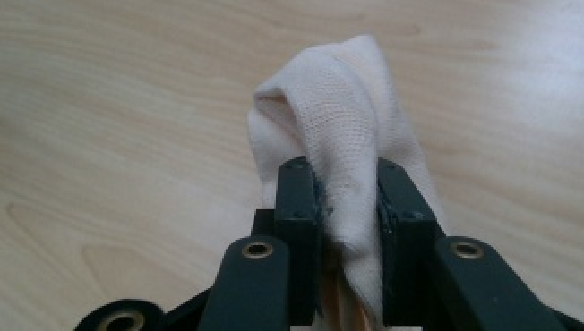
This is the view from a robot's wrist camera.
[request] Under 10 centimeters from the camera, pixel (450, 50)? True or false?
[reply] False.
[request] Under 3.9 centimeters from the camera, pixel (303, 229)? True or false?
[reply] False.
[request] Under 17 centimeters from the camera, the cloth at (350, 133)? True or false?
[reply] True.
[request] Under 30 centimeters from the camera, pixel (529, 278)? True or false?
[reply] True.
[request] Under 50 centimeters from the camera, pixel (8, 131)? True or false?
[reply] True.
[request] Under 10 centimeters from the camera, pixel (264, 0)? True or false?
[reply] False.
